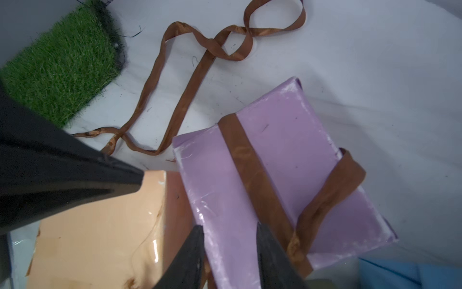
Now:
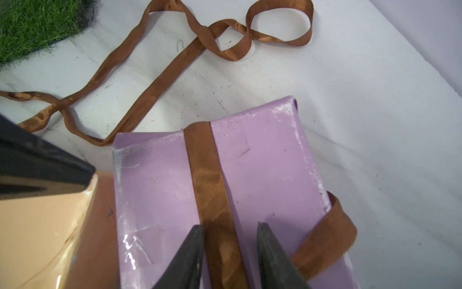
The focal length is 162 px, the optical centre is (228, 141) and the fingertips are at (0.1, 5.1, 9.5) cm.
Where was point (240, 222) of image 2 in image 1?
[271, 178]
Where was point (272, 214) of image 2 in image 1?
[295, 167]
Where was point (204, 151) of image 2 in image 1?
[236, 134]
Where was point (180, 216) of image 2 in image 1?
[228, 182]
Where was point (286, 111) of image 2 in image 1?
[291, 89]
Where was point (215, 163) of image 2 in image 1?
[245, 141]
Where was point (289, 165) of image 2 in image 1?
[300, 129]
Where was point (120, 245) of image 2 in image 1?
[193, 209]
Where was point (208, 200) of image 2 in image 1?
[246, 166]
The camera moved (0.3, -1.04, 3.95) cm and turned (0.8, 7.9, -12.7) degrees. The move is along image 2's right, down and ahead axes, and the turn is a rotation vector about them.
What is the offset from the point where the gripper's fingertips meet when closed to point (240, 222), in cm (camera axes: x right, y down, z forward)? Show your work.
Same point in image 1: (271, 178)
Lens distortion: small
Without the rotation = (271, 178) rotated by (-0.8, -7.9, 12.7) degrees = (239, 185)
Disparity in y = 185 - 222 = -37 px
Pixels from centre = 185 - 141 = 44 px
Depth = (focal length · move down - pixels from centre · move ahead) / disparity = (162 · (-1.04) - 44 · 3.95) / (-37) = (-168.48 - 173.8) / (-37) = -342.28 / (-37) = 9.3 cm
Right of the camera ≈ 0.7 cm
Down from the camera ≈ 4.3 cm
Offset = (right, down, depth) - fingertips = (0.7, 4.3, 9.3) - (0.1, 5.1, 9.5) = (0.6, -0.8, -0.2) cm
If I closed now, would that point be between the fingertips? yes
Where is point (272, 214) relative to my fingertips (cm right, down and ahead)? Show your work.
Same point in image 1: (295, 167)
Lens distortion: small, but non-square pixels can throw off triangulation
Depth by eye ≈ 9.6 cm
Right of the camera ≈ 2.6 cm
Down from the camera ≈ 4.0 cm
Offset = (right, down, depth) - fingertips = (2.6, 4.0, 9.6) - (0.1, 5.1, 9.5) = (2.5, -1.1, 0.1) cm
If I closed now, would that point be between the fingertips? maybe
